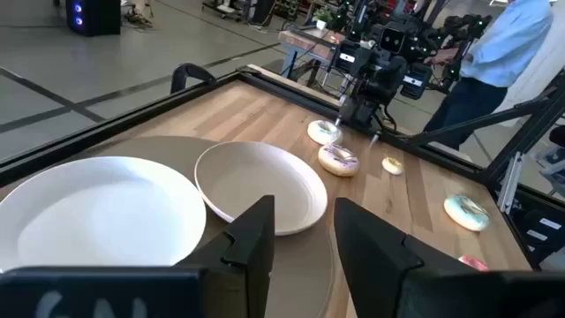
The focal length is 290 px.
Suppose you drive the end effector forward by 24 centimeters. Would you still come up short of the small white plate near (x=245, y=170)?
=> yes
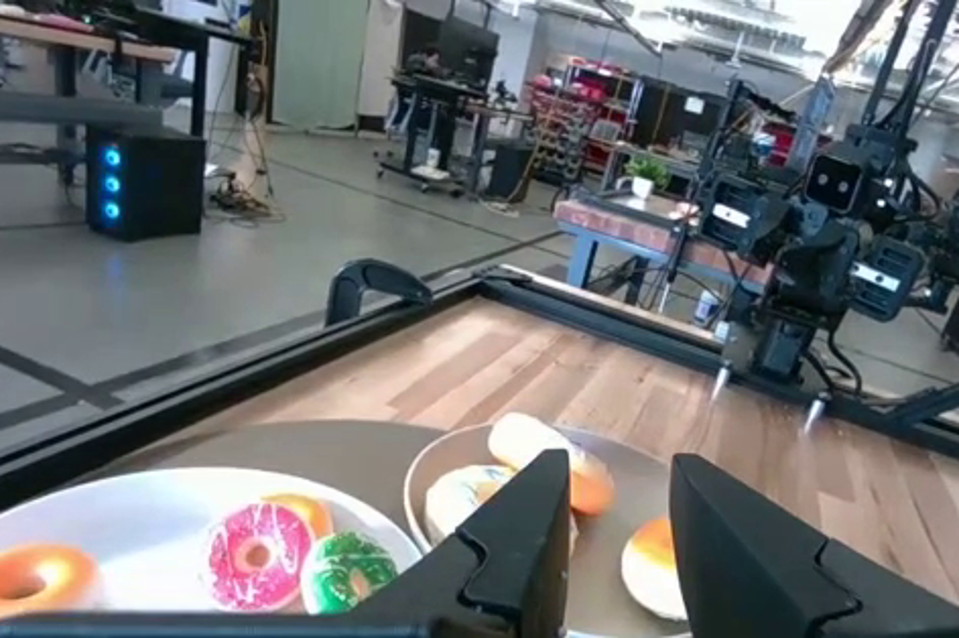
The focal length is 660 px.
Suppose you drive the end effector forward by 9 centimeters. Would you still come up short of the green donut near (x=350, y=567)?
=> yes
